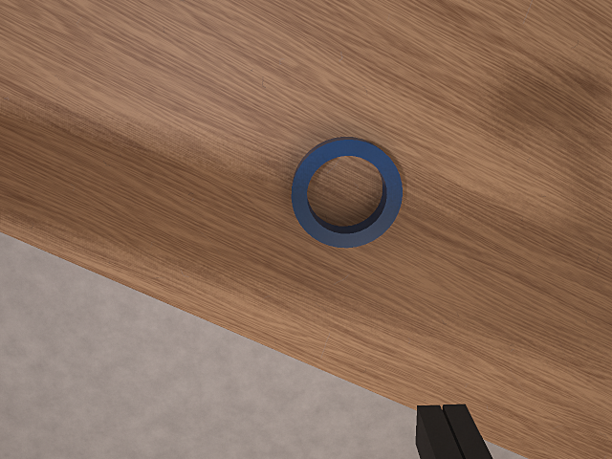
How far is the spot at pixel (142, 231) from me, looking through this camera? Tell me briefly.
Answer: About 44.9 centimeters from the camera.
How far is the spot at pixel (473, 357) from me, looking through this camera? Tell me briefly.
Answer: About 49.8 centimeters from the camera.
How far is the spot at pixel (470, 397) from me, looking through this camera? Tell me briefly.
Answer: About 51.6 centimeters from the camera.
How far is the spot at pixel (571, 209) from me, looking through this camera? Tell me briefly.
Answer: About 44.4 centimeters from the camera.
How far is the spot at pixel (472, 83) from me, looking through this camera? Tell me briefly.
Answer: About 40.5 centimeters from the camera.
